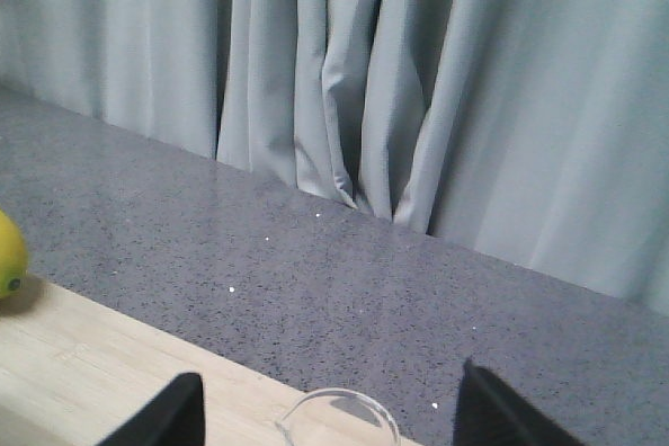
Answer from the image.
Operator: L/R offset to the lemon from the tips (cm)?
Robot: 20.1 left
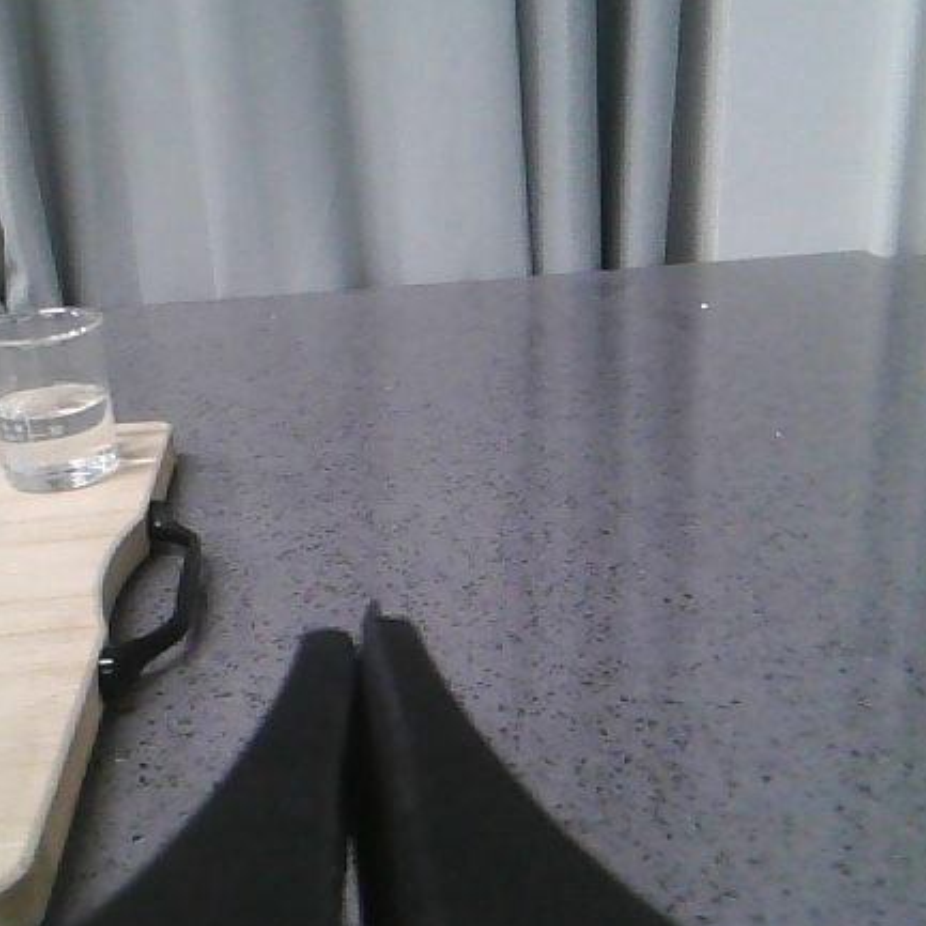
Operator: L/R offset to the black handle located at (x=129, y=657) from the tips (cm)?
Robot: 6.5 left
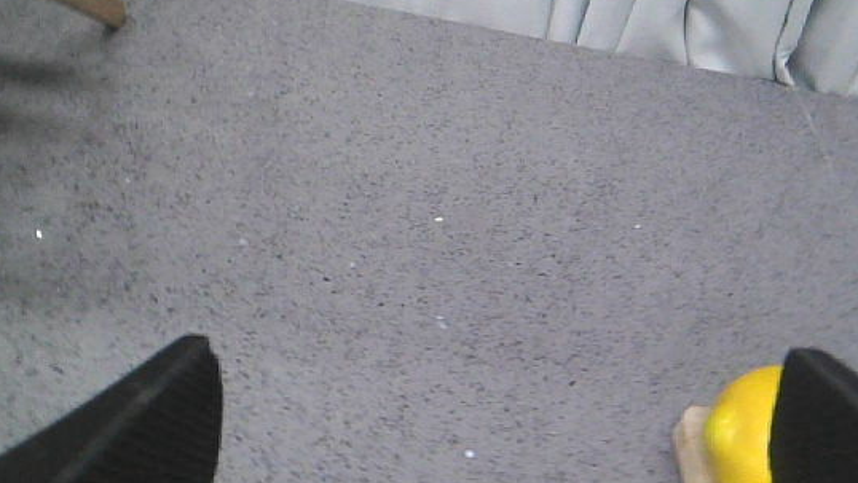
Operator: L/R offset to the lemon from the tips (cm)?
Robot: 9.4 right
